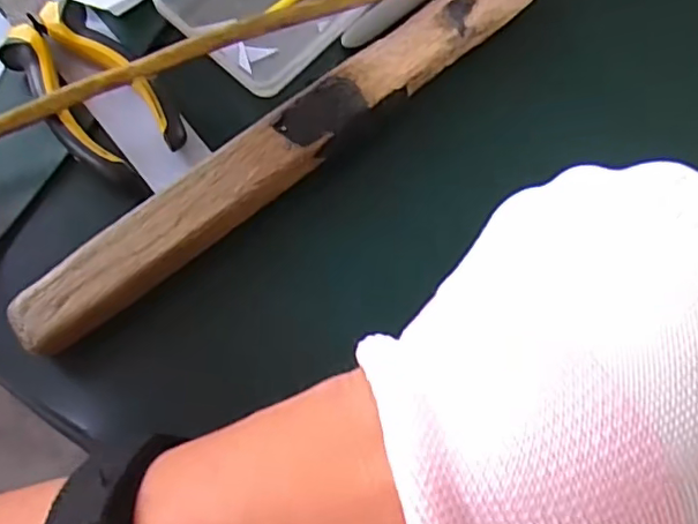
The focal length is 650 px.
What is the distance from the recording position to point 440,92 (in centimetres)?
31.6

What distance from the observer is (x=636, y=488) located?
0.414 feet

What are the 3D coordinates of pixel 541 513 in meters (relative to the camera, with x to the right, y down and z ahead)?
(0.038, 0.050, 0.128)

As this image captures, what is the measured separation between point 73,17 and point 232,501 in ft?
0.831

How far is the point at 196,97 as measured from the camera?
0.990ft

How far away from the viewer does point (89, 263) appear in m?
0.262

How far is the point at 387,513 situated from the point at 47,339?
0.575ft

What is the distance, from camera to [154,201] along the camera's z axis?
27.4 cm

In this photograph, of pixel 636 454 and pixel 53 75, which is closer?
pixel 636 454

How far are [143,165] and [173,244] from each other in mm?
58

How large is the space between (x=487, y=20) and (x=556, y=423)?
232 millimetres

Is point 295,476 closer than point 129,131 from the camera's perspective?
Yes

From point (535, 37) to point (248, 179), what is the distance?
0.162 meters

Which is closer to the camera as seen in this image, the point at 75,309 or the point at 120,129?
the point at 75,309

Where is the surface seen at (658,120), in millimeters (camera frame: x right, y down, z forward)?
(152, -69, 338)

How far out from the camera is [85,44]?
297 millimetres

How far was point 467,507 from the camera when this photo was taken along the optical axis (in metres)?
0.130

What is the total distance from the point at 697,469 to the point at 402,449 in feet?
0.183

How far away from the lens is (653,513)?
0.128 meters

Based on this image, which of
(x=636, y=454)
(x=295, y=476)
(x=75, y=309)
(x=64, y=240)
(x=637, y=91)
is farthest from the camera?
(x=637, y=91)

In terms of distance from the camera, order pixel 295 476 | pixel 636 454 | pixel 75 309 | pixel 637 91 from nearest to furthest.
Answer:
1. pixel 636 454
2. pixel 295 476
3. pixel 75 309
4. pixel 637 91

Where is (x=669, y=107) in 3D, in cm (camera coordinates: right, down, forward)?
(15.7, -7.5, 33.8)

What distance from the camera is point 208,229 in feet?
0.900
